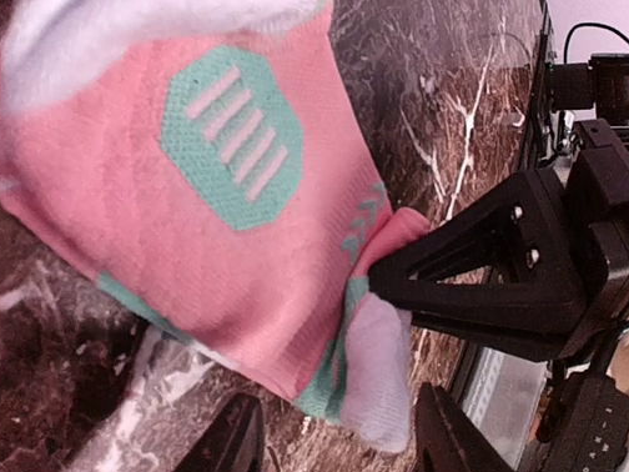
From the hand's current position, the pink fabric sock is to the left.
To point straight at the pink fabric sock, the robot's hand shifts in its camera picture up.
